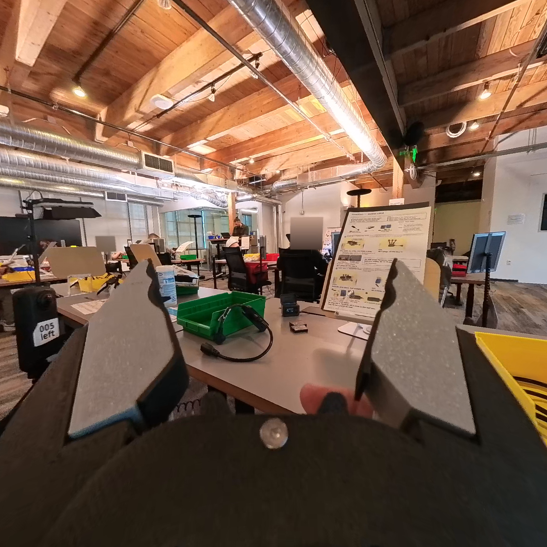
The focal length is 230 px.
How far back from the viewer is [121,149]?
4.305m

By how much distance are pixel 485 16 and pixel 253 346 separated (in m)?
3.741

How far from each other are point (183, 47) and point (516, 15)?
3.723 meters

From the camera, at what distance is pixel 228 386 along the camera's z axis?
1.837 feet

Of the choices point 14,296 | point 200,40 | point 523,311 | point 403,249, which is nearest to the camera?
point 14,296

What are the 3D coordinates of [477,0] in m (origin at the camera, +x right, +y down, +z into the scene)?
(1.965, -2.621, 2.229)

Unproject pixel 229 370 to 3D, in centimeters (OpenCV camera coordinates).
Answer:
(-11.3, 25.2, 61.2)

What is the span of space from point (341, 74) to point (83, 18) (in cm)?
286.2

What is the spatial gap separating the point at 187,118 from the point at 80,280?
3835mm

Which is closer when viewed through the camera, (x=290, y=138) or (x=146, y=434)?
(x=146, y=434)

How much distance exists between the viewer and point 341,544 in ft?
0.121

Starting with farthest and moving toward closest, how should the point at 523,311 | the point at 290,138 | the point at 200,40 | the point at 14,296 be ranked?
the point at 290,138, the point at 523,311, the point at 200,40, the point at 14,296

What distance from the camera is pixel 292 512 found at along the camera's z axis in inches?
1.57

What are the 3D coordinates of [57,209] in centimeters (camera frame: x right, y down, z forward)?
(-130.0, -38.6, 140.7)

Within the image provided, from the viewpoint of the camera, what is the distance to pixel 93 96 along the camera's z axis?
3.665m

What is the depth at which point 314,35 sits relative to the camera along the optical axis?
2.590 m

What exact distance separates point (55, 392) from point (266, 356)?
656 millimetres

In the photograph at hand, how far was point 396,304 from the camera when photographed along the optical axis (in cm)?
9.2

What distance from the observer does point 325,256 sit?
3.104 metres

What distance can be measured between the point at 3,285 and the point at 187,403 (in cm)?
292.9

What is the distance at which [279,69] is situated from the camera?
3219 millimetres

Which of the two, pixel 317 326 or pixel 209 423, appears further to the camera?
pixel 317 326

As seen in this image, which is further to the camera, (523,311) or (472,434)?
(523,311)
